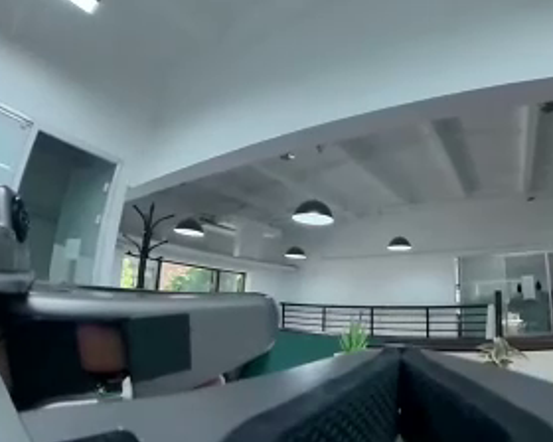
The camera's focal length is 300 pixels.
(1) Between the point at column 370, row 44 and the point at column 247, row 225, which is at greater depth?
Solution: point at column 247, row 225
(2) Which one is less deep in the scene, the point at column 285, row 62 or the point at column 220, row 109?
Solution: point at column 285, row 62
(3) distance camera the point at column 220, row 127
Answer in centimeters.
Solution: 253
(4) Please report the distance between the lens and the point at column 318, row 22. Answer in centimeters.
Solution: 208
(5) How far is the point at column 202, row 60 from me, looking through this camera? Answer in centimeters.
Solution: 322
